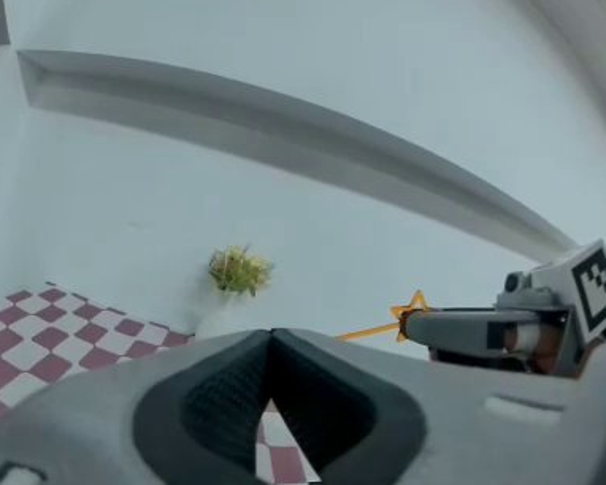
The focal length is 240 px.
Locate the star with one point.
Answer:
[418,297]

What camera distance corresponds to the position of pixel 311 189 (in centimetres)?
73.5

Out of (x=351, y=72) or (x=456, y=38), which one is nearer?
(x=351, y=72)

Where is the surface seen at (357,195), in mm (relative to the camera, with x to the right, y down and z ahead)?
(181, -152, 774)

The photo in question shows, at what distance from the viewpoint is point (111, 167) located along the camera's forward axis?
57.3 cm

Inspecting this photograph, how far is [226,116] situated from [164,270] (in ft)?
1.677

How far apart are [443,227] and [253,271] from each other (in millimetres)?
736

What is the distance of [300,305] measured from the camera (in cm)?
76.6

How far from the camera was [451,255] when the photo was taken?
90.2 cm

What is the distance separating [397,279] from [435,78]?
690 millimetres

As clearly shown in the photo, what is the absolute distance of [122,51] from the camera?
15.99 inches

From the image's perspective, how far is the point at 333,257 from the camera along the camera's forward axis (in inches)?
30.54

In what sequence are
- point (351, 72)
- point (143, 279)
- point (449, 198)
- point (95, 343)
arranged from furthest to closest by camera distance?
1. point (449, 198)
2. point (143, 279)
3. point (351, 72)
4. point (95, 343)

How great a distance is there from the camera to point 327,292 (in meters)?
0.784

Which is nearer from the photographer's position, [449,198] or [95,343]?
[95,343]

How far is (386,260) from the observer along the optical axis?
32.51 inches

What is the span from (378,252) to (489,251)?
23.74 inches

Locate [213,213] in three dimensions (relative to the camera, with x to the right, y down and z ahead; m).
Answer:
(-0.264, -0.085, 0.669)
